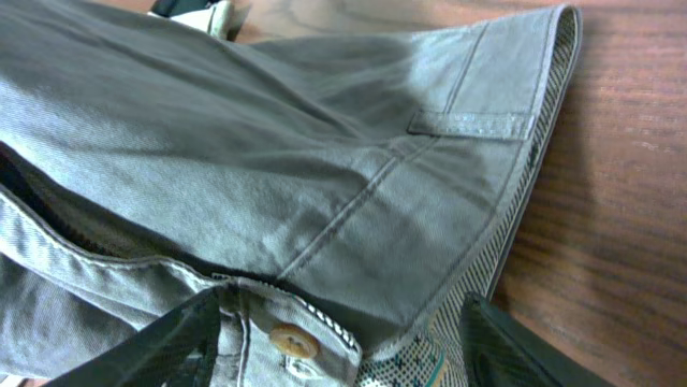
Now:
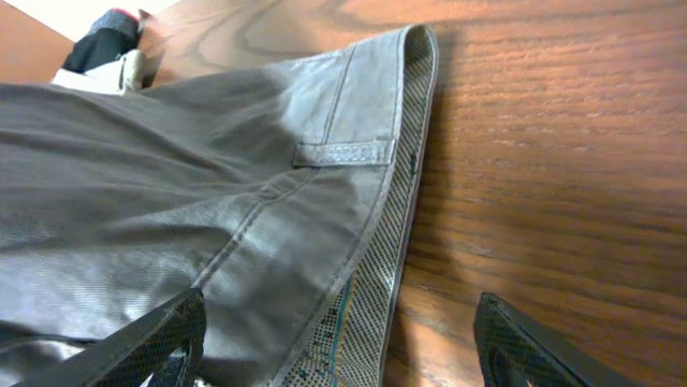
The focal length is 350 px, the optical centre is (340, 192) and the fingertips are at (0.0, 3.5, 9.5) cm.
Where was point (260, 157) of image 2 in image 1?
[374, 119]
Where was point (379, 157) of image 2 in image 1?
[514, 132]
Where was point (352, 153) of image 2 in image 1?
[480, 125]
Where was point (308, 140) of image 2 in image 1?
[429, 108]
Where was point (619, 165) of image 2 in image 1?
out of view
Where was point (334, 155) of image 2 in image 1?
[459, 125]
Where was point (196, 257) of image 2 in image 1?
[333, 198]
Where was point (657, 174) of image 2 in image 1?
out of view
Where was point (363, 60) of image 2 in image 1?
[499, 36]
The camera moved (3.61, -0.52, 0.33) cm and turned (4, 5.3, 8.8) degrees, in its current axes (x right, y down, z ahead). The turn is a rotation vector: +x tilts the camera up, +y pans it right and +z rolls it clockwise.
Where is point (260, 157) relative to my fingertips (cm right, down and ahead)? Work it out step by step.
Same point in image 1: (374, 119)
Lens distortion: small
Corrected for the turn = (374, 119) rotated by (-4, -5.3, -8.8) degrees = (332, 142)
Disparity in x = 332 - 260 = 72 px
Pixels from centre = 332 - 340 = -8 px
Depth = (focal length × move right - pixels from centre × move ahead) / disparity = (350 × 3.61 - (-8) × 0.33) / 72 = (1263.5 - (-2.64)) / 72 = 1266.14 / 72 = 17.6 cm
Right of the camera = (x - centre x) × depth / focal length = (260 - 340) × 17.6 / 350 = -4.0 cm
Down from the camera = (y - centre y) × depth / focal length = (157 - 192) × 17.6 / 350 = -1.8 cm
Offset = (right, down, depth) - fingertips = (-4.0, -1.8, 17.6) - (0.0, 3.5, 9.5) = (-4.0, -5.3, 8.1) cm
Would closing now pinch that exact spot? no
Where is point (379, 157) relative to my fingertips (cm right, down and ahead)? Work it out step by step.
Same point in image 1: (514, 132)
Lens distortion: small
Corrected for the turn = (514, 132) rotated by (-4, -5.3, -8.8) degrees = (465, 137)
Disparity in x = 465 - 379 = 86 px
Pixels from centre = 465 - 340 = 125 px
Depth = (focal length × move right - pixels from centre × move ahead) / disparity = (350 × 3.61 - 125 × 0.33) / 86 = (1263.5 - 41.25) / 86 = 1222.25 / 86 = 14.2 cm
Right of the camera = (x - centre x) × depth / focal length = (379 - 340) × 14.2 / 350 = 1.6 cm
Down from the camera = (y - centre y) × depth / focal length = (157 - 192) × 14.2 / 350 = -1.4 cm
Offset = (right, down, depth) - fingertips = (1.6, -1.4, 14.2) - (0.0, 3.5, 9.5) = (1.6, -4.9, 4.7) cm
Would closing now pinch that exact spot? no
